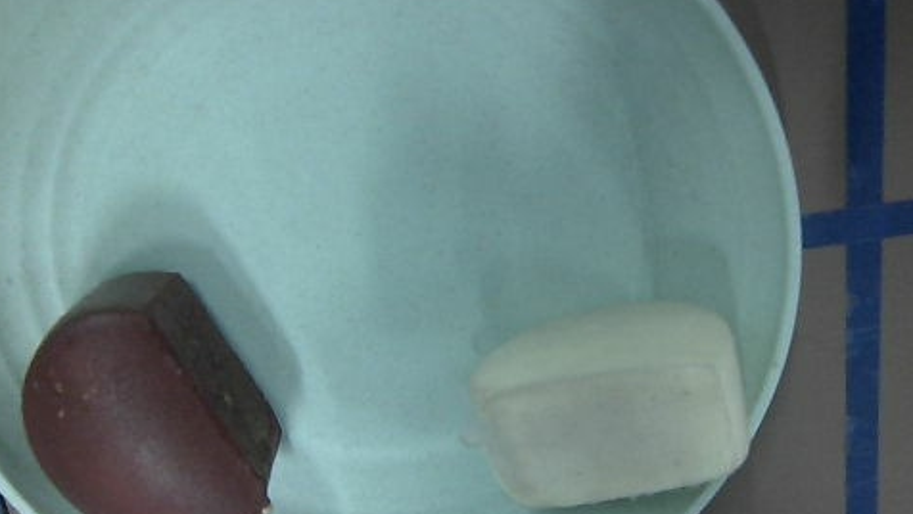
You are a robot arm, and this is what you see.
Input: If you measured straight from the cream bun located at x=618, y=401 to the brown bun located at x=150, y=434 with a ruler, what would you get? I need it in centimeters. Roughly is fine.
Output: Estimated: 10 cm.
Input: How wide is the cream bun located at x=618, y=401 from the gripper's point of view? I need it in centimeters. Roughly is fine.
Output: 6 cm, roughly.
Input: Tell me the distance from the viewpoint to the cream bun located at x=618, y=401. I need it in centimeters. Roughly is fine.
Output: The cream bun located at x=618, y=401 sits about 20 cm away.
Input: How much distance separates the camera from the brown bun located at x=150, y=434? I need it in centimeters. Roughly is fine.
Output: It's 19 cm away.
